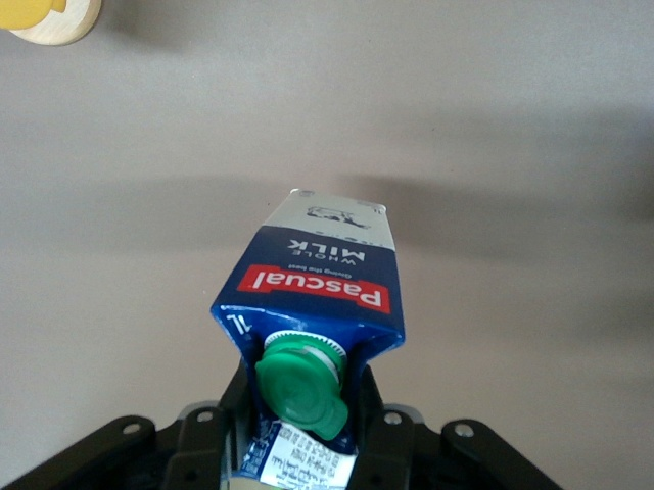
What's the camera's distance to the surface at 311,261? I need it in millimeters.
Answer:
Roughly 169 mm from the viewpoint.
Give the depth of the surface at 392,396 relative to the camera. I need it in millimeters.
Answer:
The depth is 574 mm.
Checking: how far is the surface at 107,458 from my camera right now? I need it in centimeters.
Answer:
Approximately 9.5 cm.
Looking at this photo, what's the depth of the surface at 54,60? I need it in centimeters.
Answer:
Around 42.9 cm.
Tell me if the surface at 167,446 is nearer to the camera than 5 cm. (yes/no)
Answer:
no
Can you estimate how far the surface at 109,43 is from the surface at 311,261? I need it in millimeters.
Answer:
Roughly 407 mm.
